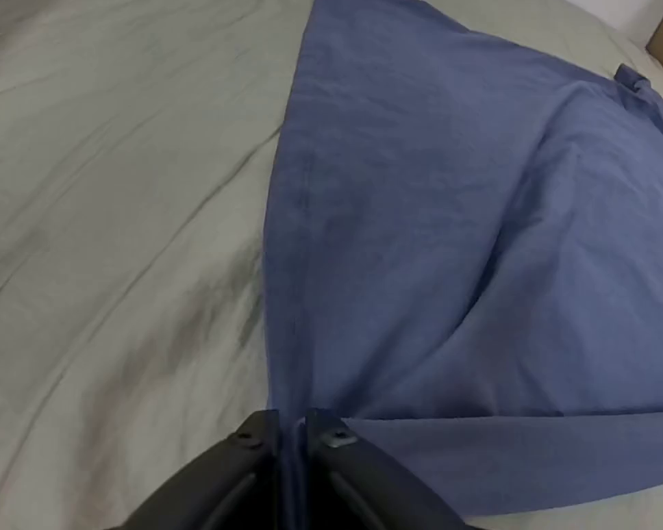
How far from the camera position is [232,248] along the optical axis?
0.16 m

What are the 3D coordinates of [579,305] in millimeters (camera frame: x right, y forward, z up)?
(137, 188, -23)

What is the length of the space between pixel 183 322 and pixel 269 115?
5.21 inches

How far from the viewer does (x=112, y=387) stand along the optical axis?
0.379 ft

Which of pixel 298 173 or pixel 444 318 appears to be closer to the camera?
pixel 444 318

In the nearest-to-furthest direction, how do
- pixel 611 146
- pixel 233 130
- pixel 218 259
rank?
pixel 218 259, pixel 233 130, pixel 611 146

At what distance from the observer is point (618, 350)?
17.9cm

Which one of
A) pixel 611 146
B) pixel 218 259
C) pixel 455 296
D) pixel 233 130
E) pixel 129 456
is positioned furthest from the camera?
pixel 611 146

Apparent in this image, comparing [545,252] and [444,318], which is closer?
[444,318]

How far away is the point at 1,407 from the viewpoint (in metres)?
0.10

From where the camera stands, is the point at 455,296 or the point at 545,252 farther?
the point at 545,252

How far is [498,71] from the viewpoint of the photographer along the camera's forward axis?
1.008ft

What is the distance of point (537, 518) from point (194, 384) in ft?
0.49

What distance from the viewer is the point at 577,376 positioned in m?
0.17

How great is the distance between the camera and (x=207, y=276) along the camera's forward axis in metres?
0.15

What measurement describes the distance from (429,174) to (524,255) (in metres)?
0.07

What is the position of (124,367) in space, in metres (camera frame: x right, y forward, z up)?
(-0.072, 0.121, -0.037)

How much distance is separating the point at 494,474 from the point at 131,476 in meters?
0.13

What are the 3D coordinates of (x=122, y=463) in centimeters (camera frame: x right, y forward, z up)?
(-6.6, 10.3, -6.5)

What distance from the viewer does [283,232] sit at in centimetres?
16.8

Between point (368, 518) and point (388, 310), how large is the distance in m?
0.10

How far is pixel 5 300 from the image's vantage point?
121mm

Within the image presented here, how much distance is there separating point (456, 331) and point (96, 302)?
148 millimetres
